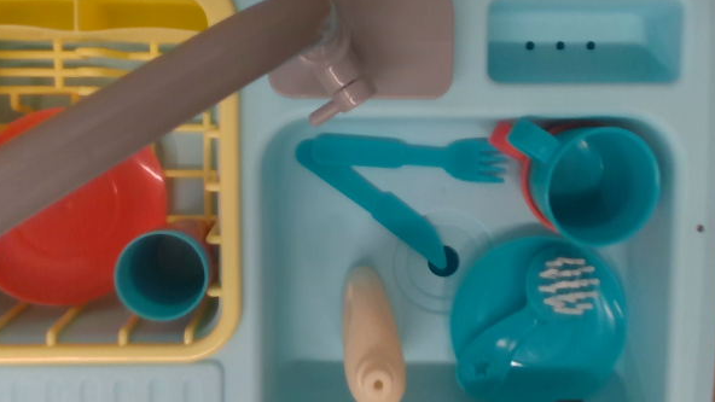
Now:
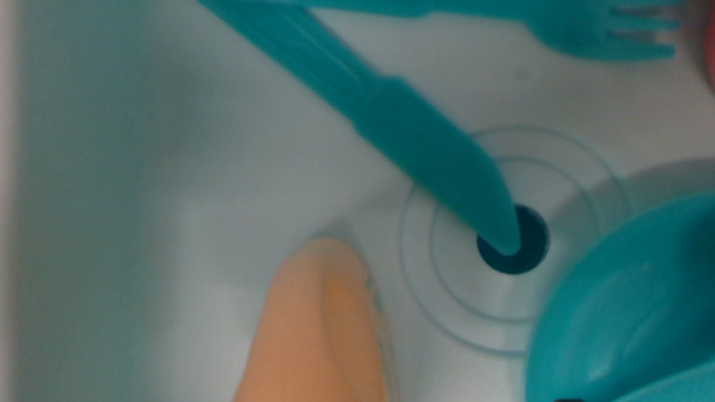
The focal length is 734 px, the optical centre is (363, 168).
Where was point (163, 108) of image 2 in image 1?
[286, 211]
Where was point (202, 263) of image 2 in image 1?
[304, 280]
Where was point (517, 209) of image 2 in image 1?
[444, 247]
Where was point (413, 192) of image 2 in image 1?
[399, 243]
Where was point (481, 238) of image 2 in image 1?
[429, 262]
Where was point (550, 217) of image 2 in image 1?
[459, 250]
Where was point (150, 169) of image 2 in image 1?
[282, 239]
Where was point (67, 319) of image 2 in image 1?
[268, 305]
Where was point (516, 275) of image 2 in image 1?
[445, 277]
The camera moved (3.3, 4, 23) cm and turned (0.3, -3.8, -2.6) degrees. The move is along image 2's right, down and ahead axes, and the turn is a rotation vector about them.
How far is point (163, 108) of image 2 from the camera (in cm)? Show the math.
Same point in image 1: (286, 211)
Lens distortion: small
Without the rotation = (286, 211) rotated by (-0.3, 3.8, 2.6) degrees = (333, 212)
Parallax in x = 333 − 163 = 170 px
Pixels from centre = 333 − 363 = -30 px
Depth = (focal length × move right − pixels from centre × move ahead) / parallax = (734 × 3.3 − (-30) × 23) / 170 = (2422.2 − (-690)) / 170 = 3112.2 / 170 = 18.3 cm
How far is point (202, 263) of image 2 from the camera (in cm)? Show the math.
Same point in image 1: (304, 280)
Lens distortion: small
Without the rotation = (304, 280) rotated by (-0.3, 3.8, 2.6) degrees = (348, 282)
Parallax in x = 348 − 202 = 146 px
Pixels from centre = 348 − 363 = -15 px
Depth = (focal length × move right − pixels from centre × move ahead) / parallax = (734 × 3.3 − (-15) × 23) / 146 = (2422.2 − (-345)) / 146 = 2767.2 / 146 = 19.0 cm
